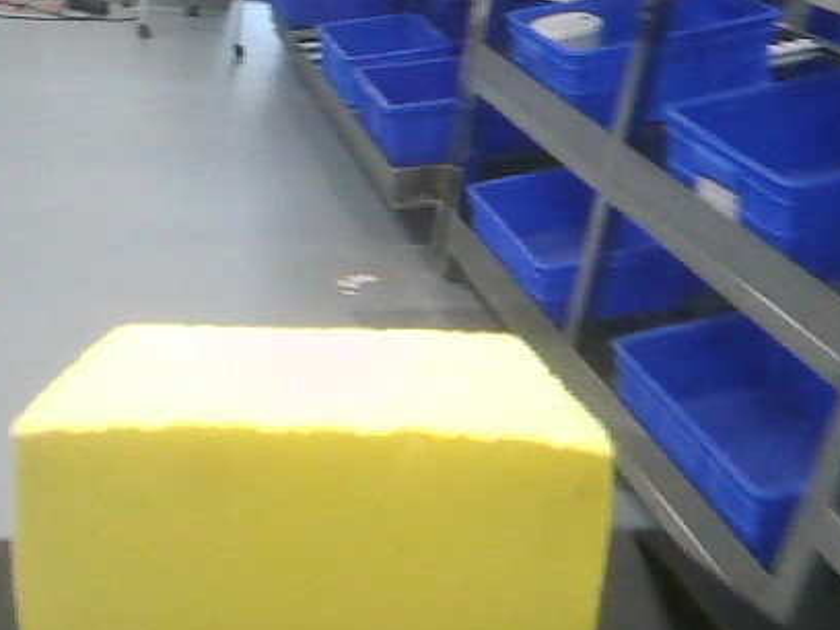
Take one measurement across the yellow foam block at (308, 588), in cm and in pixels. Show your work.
Physical span ~ 4.9 cm
Edge pixels: (15, 588), (602, 588)
Apparent span = 602 - 15 = 587 px
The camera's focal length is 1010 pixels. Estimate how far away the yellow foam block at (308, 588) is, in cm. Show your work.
Depth = focal length * physical span / apparent span = 1010 * 4.9 / 587 = 8.4 cm
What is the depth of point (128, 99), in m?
3.408
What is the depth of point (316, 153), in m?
3.091
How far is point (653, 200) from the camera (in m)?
1.638
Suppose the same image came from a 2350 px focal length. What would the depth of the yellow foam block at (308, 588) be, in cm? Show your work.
Depth = focal length * physical span / apparent span = 2350 * 4.9 / 587 = 19.6 cm
